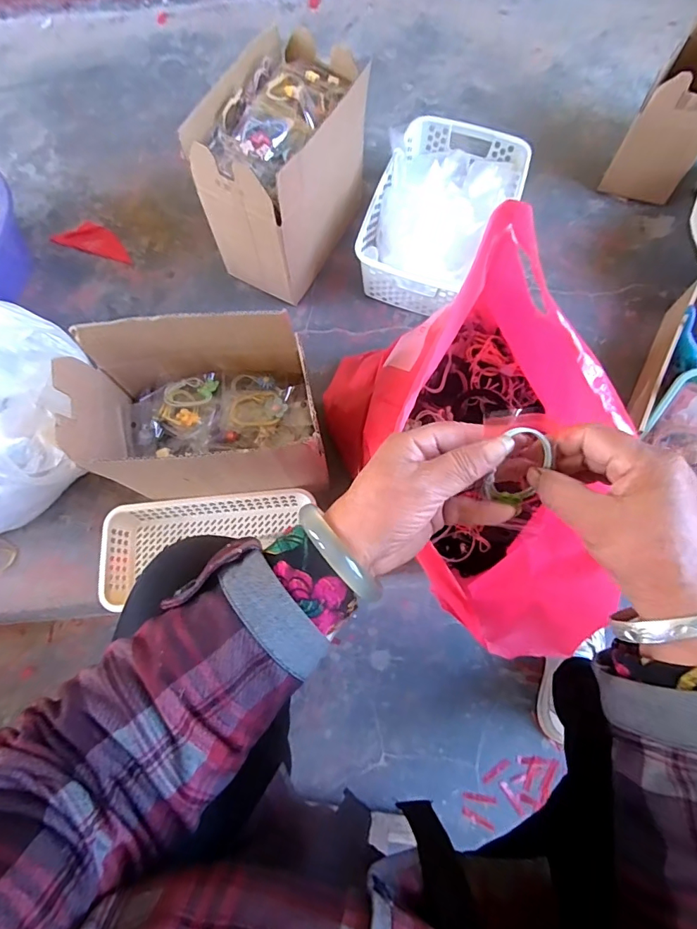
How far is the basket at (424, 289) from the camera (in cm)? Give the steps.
Opposite edges: (482, 126), (391, 306)
True span: about 30.5 cm
Span in pixels = sqrt((482 - 391)^2 + (306 - 126)^2) = 202 px
Focal length: about 470 px
Distance from the camera = focal length * true span / span in pixels = 470 * 30.5 / 202 = 71.0 cm
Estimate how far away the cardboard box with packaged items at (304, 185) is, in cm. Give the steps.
Opposite edges: (273, 28), (275, 298)
True span: about 38.4 cm
Span in pixels = sqrt((275 - 273)^2 + (298 - 28)^2) = 270 px
Distance from the camera = focal length * true span / span in pixels = 470 * 38.4 / 270 = 66.8 cm
